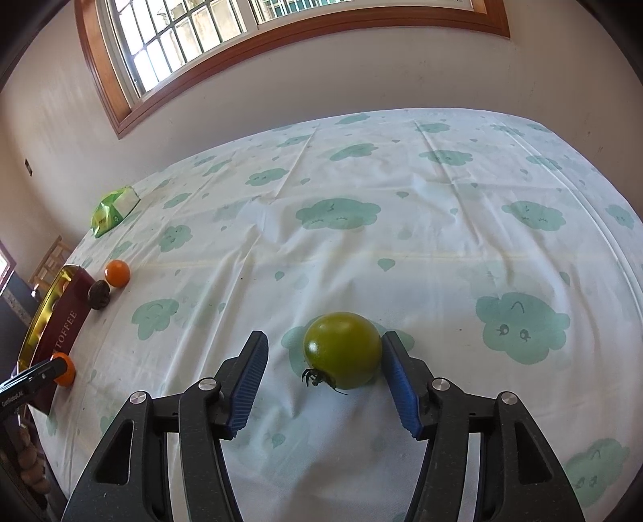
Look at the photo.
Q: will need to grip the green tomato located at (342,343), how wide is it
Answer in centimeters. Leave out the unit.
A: 3.5
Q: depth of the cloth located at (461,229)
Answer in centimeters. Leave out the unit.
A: 16.6
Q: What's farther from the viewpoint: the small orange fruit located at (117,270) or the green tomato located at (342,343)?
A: small orange fruit
